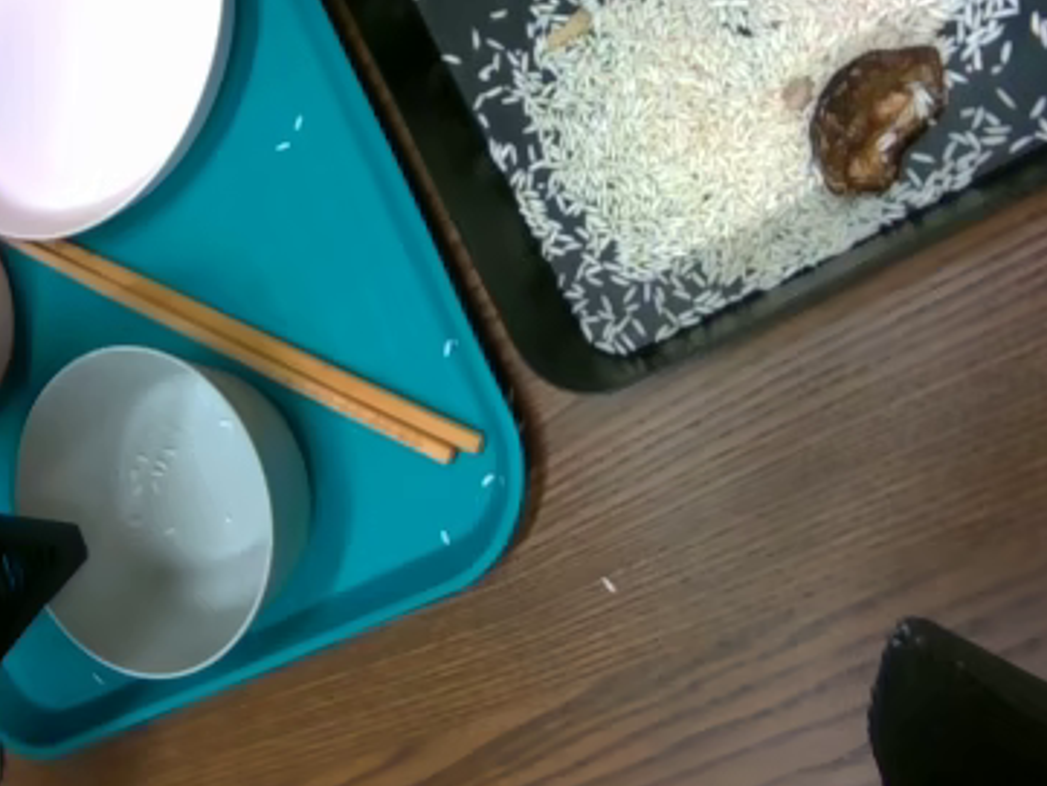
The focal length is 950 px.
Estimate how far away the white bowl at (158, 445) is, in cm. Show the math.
Real size ~ 12.2 cm
Opposite edges: (82, 649), (221, 371)
Size in the image = sqrt((221 - 82)**2 + (649 - 371)**2) = 311 px
Depth = focal length * real size / size in the image = 950 * 12.2 / 311 = 37.3 cm
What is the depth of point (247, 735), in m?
0.384
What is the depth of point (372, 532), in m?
0.351
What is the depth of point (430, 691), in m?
0.347
